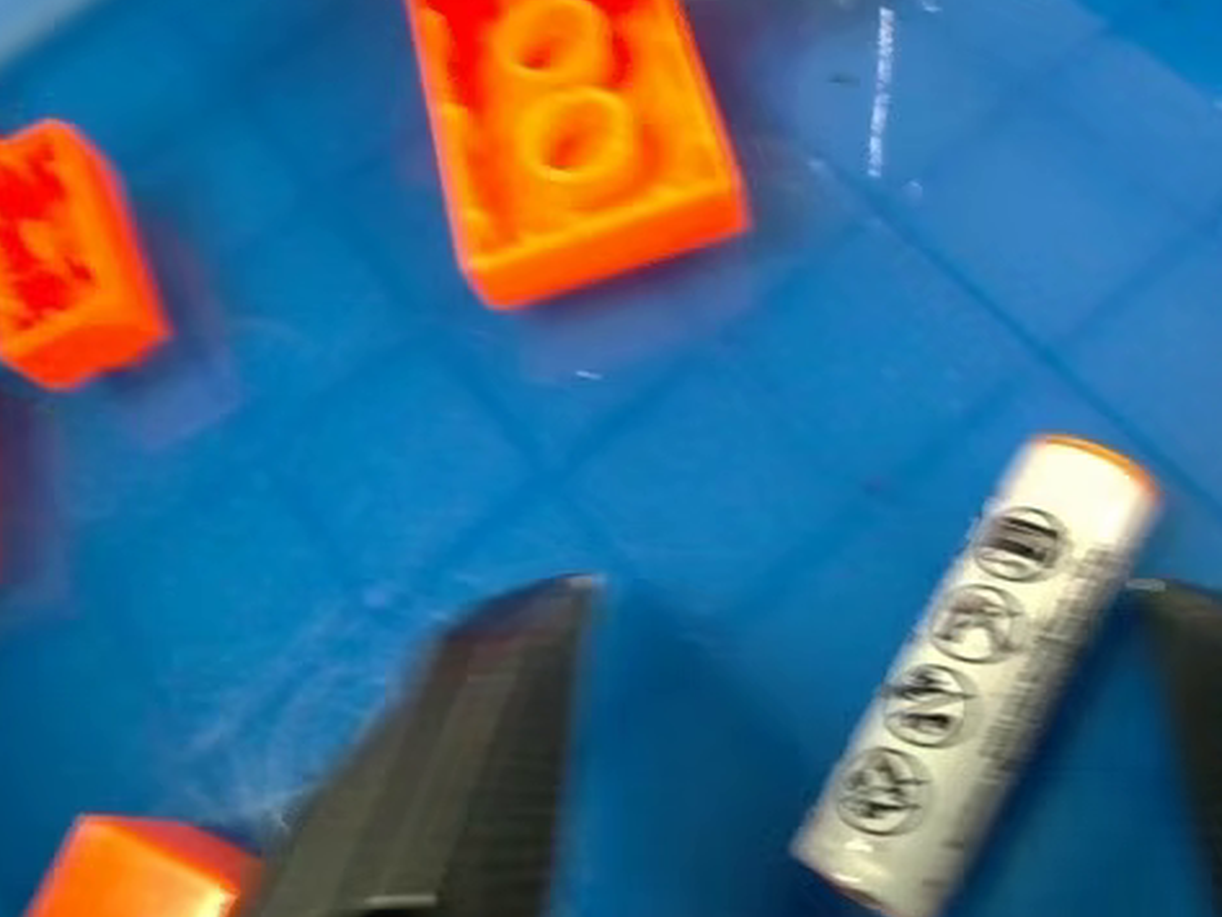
Find the true width of the single battery. I need it in m. Return JSON.
Answer:
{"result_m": 0.014}
What's your best estimate of how long the single battery is (m)? Return JSON.
Answer:
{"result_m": 0.050}
